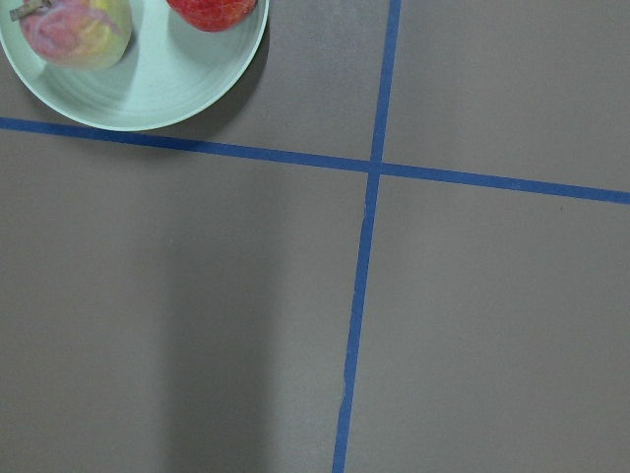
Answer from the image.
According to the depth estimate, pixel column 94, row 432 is 393 mm from the camera.
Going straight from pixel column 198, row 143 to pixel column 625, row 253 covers 384 mm.
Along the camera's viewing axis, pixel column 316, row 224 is 395 mm out.
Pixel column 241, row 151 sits 396 mm from the camera.
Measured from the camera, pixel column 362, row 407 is 392 mm away.
